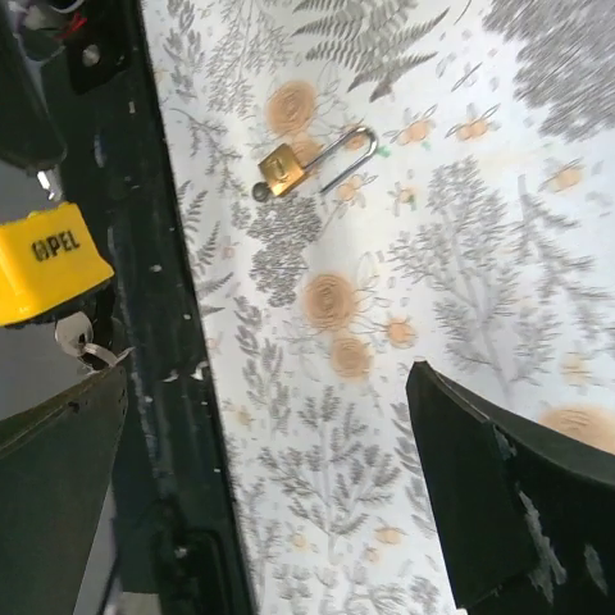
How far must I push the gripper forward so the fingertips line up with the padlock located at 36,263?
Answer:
Approximately 4.9 centimeters.
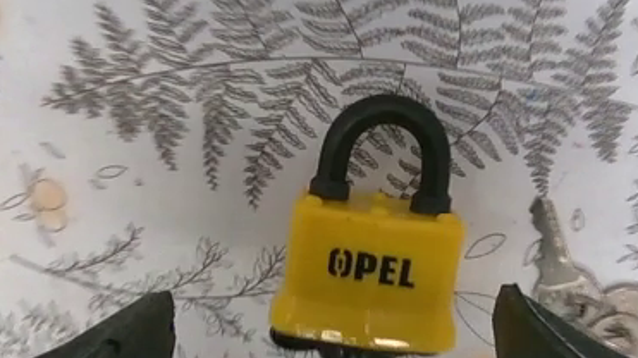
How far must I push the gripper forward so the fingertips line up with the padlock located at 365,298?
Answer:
Approximately 1.3 centimeters.
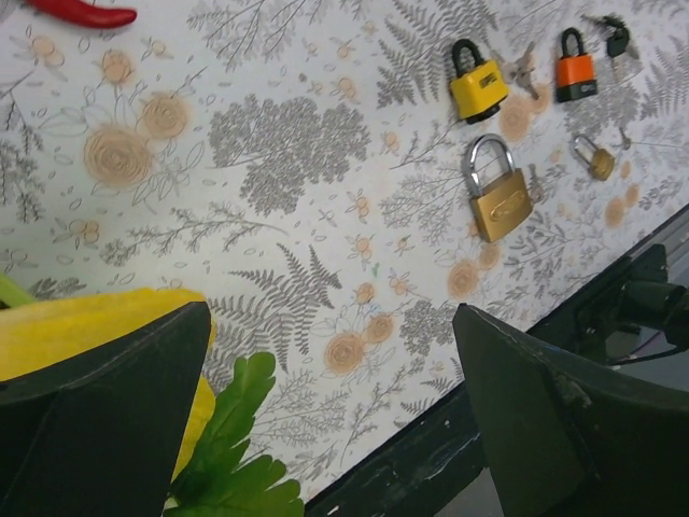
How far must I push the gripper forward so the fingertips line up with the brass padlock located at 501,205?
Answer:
Approximately 23.2 centimeters.
